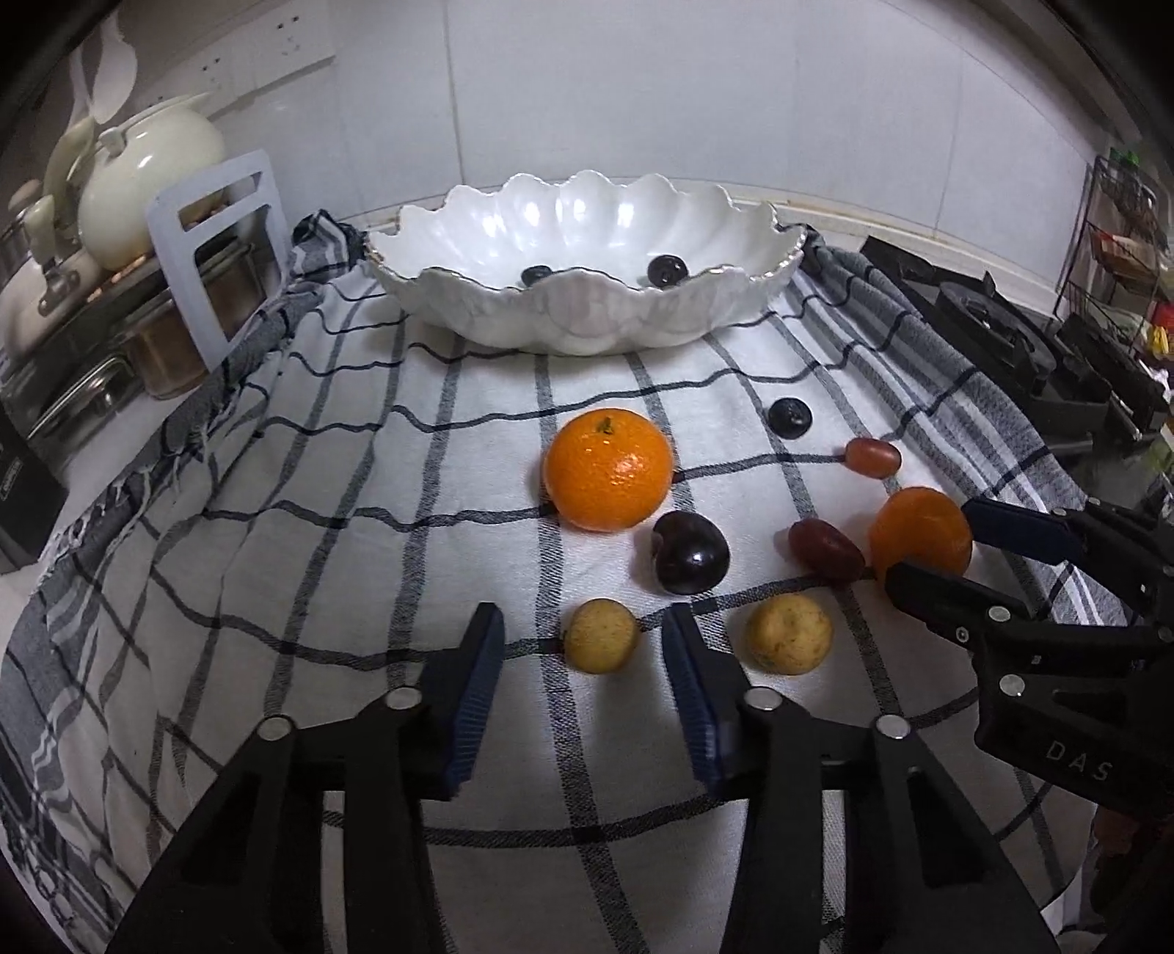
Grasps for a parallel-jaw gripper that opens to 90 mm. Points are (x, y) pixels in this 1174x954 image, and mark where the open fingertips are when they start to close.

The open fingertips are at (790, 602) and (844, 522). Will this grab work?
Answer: No

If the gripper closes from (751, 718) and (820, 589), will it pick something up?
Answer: Yes

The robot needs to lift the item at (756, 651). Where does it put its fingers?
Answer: [[721, 715], [825, 583]]

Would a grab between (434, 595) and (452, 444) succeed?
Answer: No

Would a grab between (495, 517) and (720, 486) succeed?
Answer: Yes

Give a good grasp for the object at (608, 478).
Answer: [[529, 516], [679, 462]]

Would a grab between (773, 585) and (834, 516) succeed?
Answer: Yes

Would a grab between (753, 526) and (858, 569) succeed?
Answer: No

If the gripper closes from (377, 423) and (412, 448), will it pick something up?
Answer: Yes

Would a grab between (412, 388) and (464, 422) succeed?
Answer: No

